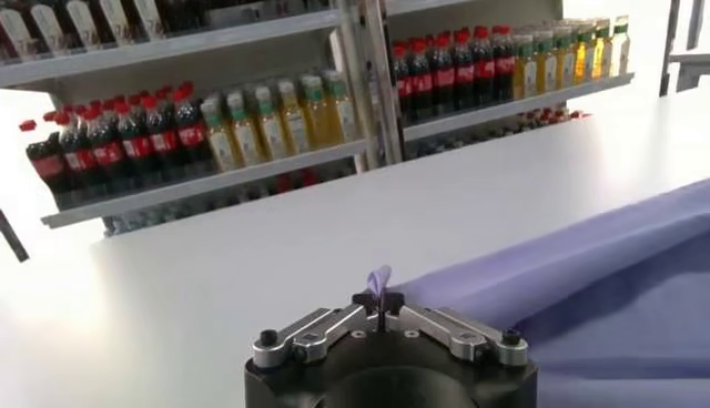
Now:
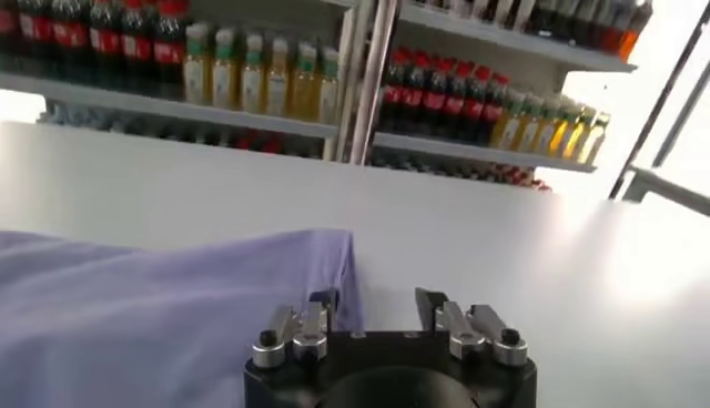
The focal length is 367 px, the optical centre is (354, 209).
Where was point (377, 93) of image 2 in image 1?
[392, 92]
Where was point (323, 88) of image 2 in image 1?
[338, 108]
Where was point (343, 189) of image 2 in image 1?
[413, 188]
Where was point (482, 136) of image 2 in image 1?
[503, 92]
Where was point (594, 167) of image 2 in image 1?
[630, 75]
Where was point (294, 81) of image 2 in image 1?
[310, 113]
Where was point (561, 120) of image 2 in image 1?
[577, 43]
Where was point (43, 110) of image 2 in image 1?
[104, 229]
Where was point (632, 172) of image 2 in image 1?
[676, 62]
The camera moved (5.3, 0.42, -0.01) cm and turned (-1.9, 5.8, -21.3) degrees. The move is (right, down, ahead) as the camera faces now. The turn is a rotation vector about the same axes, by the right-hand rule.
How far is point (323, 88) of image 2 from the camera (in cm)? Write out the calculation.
Same point in image 1: (338, 108)
Lens distortion: small
Corrected for the turn = (338, 108) rotated by (1.9, -5.8, 21.3) degrees = (342, 89)
Shift in x = 342 - 323 = 19 px
Pixels from centre = 342 - 354 = -12 px
Depth = (focal length * move right - pixels from centre * move ahead) / shift = (367 * 5.3 - (-12) * (-0.01)) / 19 = (1945.1 - 0.12) / 19 = 1944.98 / 19 = 102.4 cm
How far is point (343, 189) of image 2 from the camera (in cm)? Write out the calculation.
Same point in image 1: (413, 188)
Lens distortion: small
Corrected for the turn = (413, 188) rotated by (1.9, -5.8, 21.3) degrees = (382, 192)
Shift in x = 382 - 343 = 39 px
Pixels from centre = 382 - 354 = 28 px
Depth = (focal length * move right - pixels from centre * move ahead) / shift = (367 * 5.3 - 28 * (-0.01)) / 39 = (1945.1 - (-0.28)) / 39 = 1945.38 / 39 = 49.9 cm
